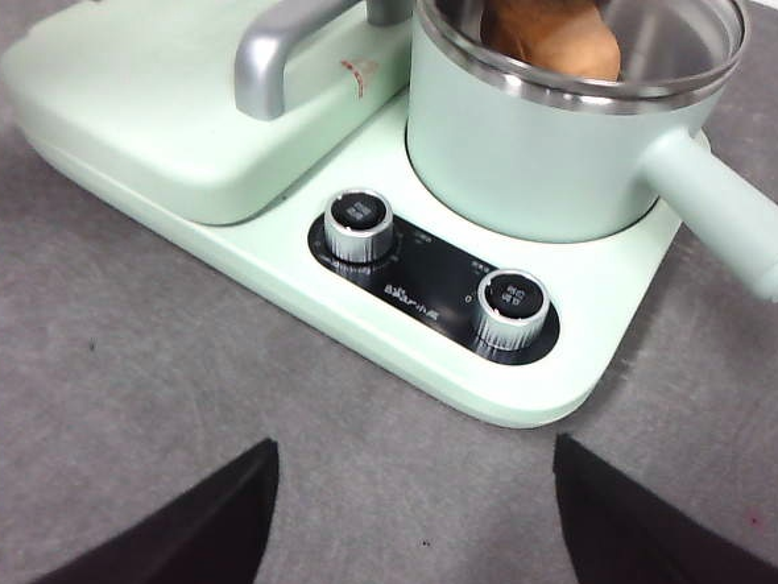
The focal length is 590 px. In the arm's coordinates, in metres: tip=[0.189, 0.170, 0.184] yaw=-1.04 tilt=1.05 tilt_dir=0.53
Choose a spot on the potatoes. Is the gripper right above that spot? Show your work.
Potatoes: at (553, 36)
Going straight down, the gripper lands: below the picture
Offset right in the picture ~ 0.064 m
Offset up in the picture ~ 0.230 m
Picture right, in the arm's axes = (cos(yaw), sin(yaw)) = (cos(-1.04), sin(-1.04)) = (0.506, -0.862)
Picture up, in the arm's axes = (-sin(yaw), cos(yaw)) = (0.862, 0.506)
Move = offset right * picture right + offset up * picture up = 0.064 * (0.506, -0.862) + 0.230 * (0.862, 0.506) = (0.231, 0.061) m
Goal = tip + move = (0.189, 0.170) + (0.231, 0.061) = (0.420, 0.231) m
Distance to move = sqrt(0.231**2 + 0.061**2) = 0.239 m
Lined up (within 0.02 m)? 0.239 >= 0.02, so no
